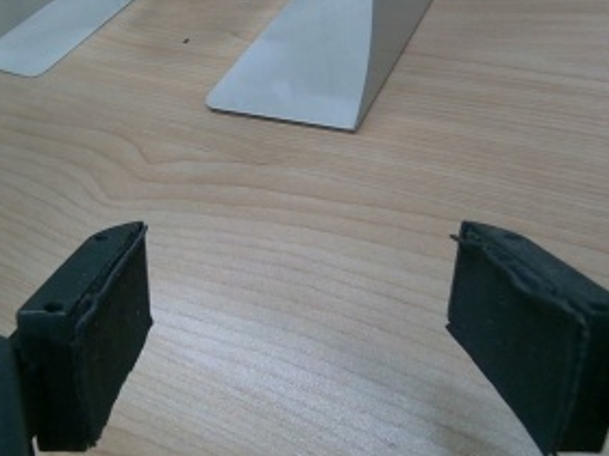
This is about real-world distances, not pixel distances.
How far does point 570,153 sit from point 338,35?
0.129m

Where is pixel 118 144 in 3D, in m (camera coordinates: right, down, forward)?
(-0.094, -0.042, 0.230)

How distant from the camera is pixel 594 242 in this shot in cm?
15.4

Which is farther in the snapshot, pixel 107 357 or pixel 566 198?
pixel 566 198

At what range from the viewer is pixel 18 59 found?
1.030ft

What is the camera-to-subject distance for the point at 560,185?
16.9cm

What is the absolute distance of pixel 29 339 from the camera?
63 millimetres

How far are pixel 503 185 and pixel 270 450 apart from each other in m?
0.118

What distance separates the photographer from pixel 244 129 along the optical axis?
0.219 m

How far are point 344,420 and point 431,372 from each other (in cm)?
2.8

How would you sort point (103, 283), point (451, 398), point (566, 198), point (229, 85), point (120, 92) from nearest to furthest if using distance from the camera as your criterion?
point (103, 283) → point (451, 398) → point (566, 198) → point (229, 85) → point (120, 92)

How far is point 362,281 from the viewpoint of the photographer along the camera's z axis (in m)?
0.159

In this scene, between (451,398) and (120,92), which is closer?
(451,398)

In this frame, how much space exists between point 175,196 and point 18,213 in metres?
0.081

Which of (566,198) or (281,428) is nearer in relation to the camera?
(281,428)

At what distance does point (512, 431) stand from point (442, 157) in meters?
0.099

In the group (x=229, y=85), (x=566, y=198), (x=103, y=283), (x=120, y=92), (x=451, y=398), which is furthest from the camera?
(x=120, y=92)

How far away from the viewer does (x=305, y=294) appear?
159 mm

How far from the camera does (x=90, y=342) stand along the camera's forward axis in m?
0.067

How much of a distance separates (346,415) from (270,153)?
114 mm

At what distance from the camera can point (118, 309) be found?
0.079 meters

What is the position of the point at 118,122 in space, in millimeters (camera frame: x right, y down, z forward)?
(-99, -56, 242)

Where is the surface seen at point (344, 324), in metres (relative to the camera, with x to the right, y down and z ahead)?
(0.012, 0.030, 0.151)
